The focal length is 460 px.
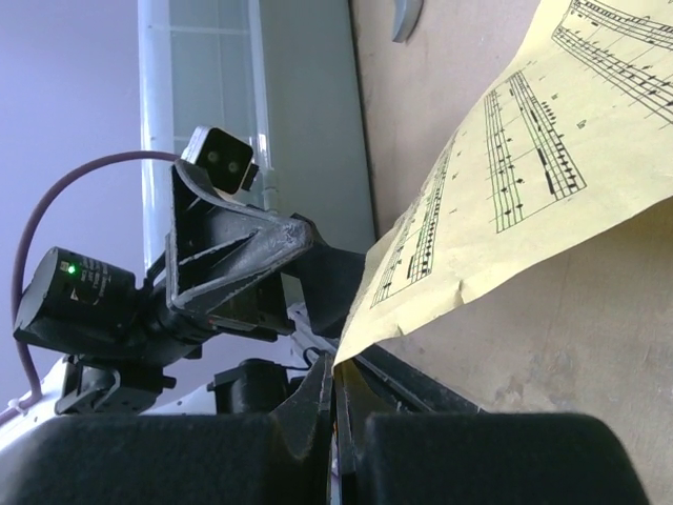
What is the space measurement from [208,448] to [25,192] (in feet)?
2.627

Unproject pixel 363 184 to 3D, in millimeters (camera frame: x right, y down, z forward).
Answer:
(26, -64, 434)

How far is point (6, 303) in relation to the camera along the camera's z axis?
0.682 meters

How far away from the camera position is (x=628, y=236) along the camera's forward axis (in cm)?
19.5

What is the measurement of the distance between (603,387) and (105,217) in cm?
71.4

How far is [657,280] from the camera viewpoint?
182 millimetres

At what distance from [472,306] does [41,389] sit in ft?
1.188

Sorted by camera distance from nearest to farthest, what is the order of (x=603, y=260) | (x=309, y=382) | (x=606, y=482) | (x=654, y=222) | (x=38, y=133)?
(x=606, y=482) → (x=309, y=382) → (x=654, y=222) → (x=603, y=260) → (x=38, y=133)

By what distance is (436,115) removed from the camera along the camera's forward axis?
340mm

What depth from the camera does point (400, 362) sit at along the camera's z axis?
41.9 cm

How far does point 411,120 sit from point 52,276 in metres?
0.283

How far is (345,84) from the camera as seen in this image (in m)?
0.461

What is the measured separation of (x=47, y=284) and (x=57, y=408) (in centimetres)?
13.7

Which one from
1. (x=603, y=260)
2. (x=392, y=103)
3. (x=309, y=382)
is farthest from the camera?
(x=392, y=103)

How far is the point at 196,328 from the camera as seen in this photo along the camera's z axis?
1.021ft

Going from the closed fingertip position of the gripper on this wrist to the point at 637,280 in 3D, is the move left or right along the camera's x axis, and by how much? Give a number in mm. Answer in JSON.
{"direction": "right", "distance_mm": 129}

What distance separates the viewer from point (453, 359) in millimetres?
331

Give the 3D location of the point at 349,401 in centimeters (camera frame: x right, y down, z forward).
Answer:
(0.3, 3.2, 9.8)

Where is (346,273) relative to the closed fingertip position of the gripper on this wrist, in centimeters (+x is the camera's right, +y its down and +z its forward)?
(0.7, -2.4, 15.4)

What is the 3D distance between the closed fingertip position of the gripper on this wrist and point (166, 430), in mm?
115

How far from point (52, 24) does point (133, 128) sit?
18.3 cm

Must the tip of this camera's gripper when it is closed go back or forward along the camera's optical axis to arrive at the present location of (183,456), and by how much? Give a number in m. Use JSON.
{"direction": "back", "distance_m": 0.114}

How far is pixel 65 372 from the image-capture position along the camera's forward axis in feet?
1.171

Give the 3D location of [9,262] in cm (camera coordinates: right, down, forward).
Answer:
(-48.8, 1.5, 68.0)

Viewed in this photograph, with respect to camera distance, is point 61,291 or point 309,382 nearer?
point 309,382

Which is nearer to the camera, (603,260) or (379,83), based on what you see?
(603,260)

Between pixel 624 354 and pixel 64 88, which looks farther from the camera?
pixel 64 88
